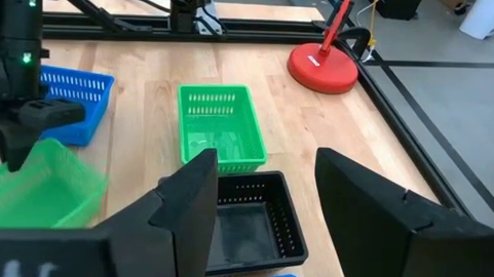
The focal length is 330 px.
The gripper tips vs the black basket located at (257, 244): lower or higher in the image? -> higher
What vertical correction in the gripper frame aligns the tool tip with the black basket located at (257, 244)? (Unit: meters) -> 0.249 down
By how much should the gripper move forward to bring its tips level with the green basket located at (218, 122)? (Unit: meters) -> 0.404
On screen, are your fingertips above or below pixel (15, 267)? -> above
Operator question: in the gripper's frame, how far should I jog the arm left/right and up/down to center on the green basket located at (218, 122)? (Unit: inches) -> 1.5 left, 6.5 down
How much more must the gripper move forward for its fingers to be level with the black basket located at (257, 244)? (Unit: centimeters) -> 22.3
